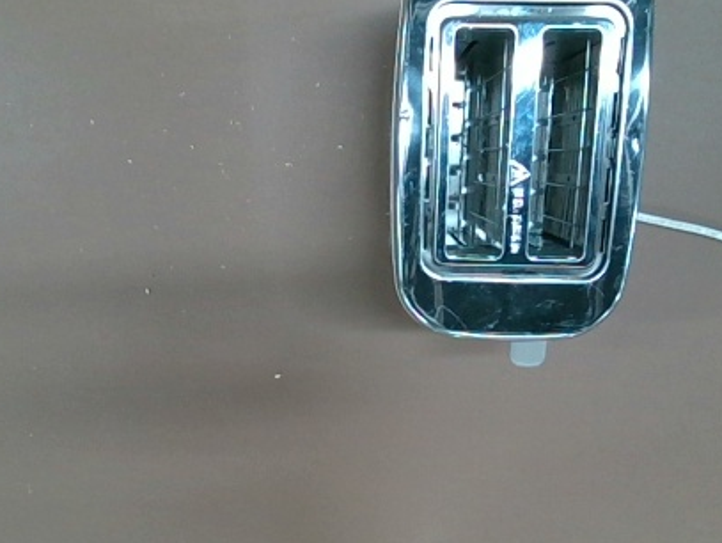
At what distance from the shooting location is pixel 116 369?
639 millimetres

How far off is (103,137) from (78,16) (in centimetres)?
10.0

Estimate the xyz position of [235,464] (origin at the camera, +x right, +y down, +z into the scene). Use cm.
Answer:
(-12.2, 18.7, 65.1)

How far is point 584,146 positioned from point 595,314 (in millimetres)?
106

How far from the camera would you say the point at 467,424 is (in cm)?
63.7

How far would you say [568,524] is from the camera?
650mm

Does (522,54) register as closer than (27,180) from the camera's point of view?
Yes

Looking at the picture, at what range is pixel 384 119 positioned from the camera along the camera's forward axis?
59.6cm

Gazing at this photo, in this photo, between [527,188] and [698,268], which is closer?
[527,188]

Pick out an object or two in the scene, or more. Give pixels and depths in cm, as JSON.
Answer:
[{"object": "toaster", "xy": [522, 133], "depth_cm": 42.4}]

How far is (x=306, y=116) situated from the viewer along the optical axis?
1.959ft

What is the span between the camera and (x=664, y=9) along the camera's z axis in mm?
575

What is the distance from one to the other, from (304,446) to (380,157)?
0.911 feet

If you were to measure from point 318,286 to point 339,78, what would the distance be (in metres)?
0.179

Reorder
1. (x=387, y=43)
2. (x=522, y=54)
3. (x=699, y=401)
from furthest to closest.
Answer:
1. (x=699, y=401)
2. (x=387, y=43)
3. (x=522, y=54)

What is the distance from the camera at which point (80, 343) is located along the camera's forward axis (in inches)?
25.02

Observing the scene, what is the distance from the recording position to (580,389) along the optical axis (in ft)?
2.061

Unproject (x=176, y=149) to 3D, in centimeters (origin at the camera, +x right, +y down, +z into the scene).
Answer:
(-16.1, -10.5, 60.5)
